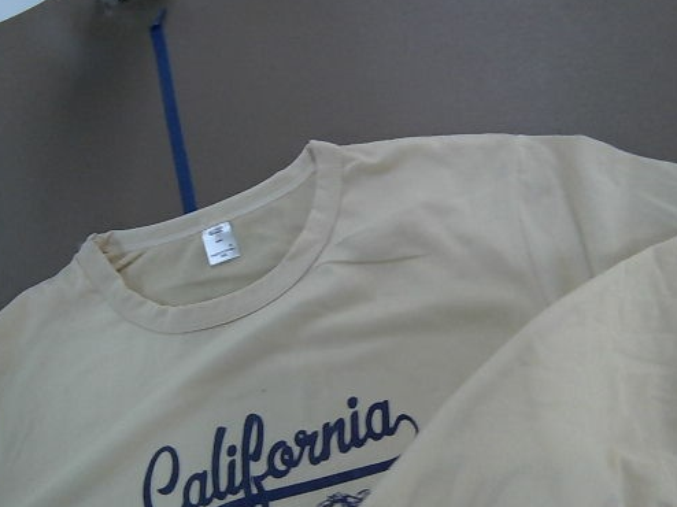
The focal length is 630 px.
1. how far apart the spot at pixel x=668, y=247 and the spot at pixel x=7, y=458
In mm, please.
It comes to 433 millimeters.
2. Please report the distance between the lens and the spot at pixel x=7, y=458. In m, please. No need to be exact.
Looks like 0.42 meters.
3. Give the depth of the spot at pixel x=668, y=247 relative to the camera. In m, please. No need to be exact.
0.36 meters or so.
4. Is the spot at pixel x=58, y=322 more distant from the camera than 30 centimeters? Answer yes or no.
Yes
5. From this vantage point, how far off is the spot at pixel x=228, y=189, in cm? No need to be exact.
I'd say 43 centimeters.
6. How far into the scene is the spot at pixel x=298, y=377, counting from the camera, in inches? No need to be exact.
15 inches or so.
